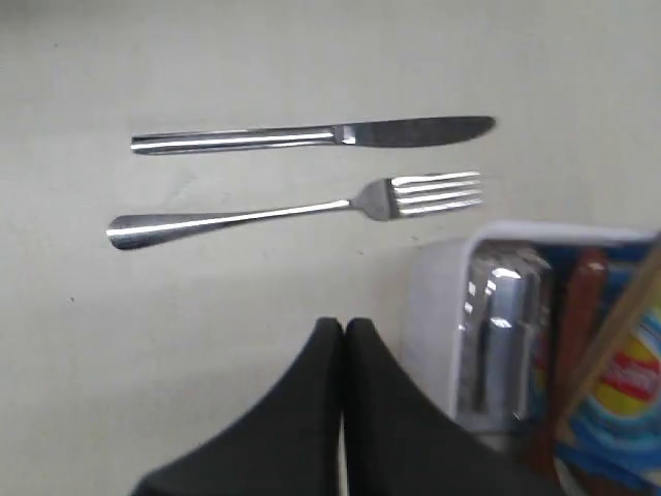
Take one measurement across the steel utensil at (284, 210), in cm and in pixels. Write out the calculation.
Physical size: about 21.7 cm
Edge pixels: (106, 232), (478, 188)
Apparent size = sqrt((478 - 106)^2 + (232 - 188)^2) = 375 px
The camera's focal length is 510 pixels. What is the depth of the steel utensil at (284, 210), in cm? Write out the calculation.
Depth = focal length * physical size / apparent size = 510 * 21.7 / 375 = 29.5 cm
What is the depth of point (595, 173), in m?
0.33
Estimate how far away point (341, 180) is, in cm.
29.9
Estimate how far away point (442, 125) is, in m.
0.31
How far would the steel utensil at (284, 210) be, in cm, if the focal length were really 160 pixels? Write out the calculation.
Depth = focal length * physical size / apparent size = 160 * 21.7 / 375 = 9.3 cm
